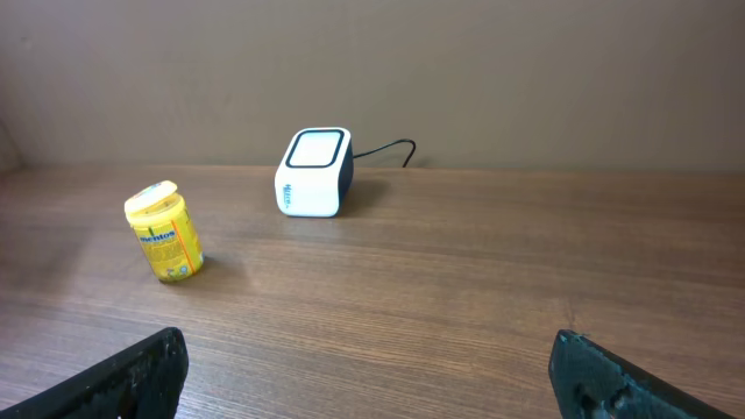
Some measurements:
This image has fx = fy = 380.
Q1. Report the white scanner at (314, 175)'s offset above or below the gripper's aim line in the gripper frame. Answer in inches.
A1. down 3.7 inches

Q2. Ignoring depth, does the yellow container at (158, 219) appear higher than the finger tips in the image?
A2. yes

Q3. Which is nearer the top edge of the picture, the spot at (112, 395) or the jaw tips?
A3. the jaw tips

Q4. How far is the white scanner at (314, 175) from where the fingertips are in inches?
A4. 16.3 inches

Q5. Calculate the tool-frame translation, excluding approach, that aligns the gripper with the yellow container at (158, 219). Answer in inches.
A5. left 8.5 inches, down 3.9 inches

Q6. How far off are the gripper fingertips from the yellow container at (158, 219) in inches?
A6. 14.1 inches

